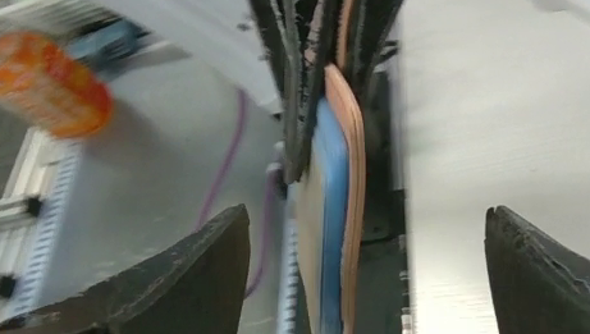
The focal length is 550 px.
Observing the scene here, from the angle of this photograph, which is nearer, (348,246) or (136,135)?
(348,246)

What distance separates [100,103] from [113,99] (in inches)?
1.60

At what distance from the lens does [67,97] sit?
75.4 cm

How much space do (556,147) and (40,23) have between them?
82.1 cm

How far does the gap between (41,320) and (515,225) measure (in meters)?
0.092

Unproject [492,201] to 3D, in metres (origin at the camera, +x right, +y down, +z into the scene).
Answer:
(0.180, 0.032, 0.486)

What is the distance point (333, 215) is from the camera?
0.452 ft

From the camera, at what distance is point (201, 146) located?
70.1 cm

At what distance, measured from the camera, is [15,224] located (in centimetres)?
78.9

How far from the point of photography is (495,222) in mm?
132

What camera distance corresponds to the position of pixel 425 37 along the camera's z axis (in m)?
0.614

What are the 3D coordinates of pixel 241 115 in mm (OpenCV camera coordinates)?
(-63, -63, 693)

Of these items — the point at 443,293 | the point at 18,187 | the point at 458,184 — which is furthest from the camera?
the point at 18,187

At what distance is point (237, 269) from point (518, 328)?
6.6cm

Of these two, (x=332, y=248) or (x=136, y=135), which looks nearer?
(x=332, y=248)

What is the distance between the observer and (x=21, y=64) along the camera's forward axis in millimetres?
707

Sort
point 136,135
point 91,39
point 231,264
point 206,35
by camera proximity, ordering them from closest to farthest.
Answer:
1. point 231,264
2. point 206,35
3. point 136,135
4. point 91,39

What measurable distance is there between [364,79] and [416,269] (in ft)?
1.190

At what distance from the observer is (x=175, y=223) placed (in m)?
0.661

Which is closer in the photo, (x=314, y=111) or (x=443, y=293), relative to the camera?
(x=314, y=111)

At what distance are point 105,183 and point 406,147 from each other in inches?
15.97

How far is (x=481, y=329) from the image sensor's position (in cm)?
44.0

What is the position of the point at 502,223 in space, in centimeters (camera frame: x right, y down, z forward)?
(4.9, 1.3, 12.6)
